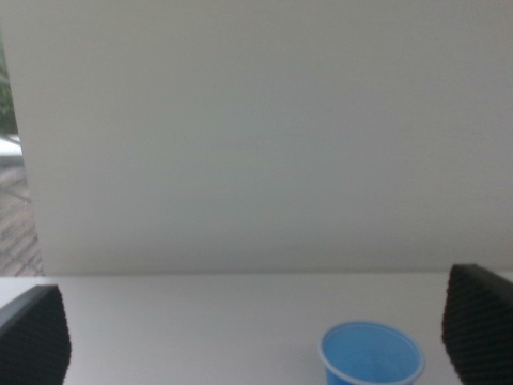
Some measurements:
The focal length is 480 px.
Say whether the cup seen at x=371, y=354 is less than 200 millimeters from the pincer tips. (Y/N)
N.
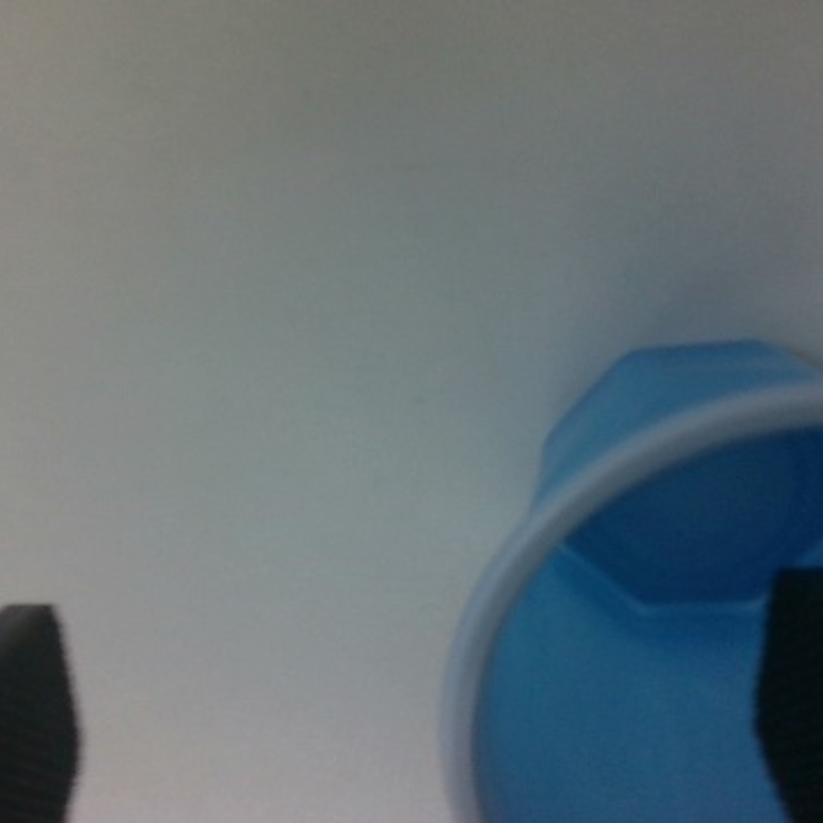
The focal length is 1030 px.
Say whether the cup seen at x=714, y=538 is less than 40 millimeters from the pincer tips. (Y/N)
N.
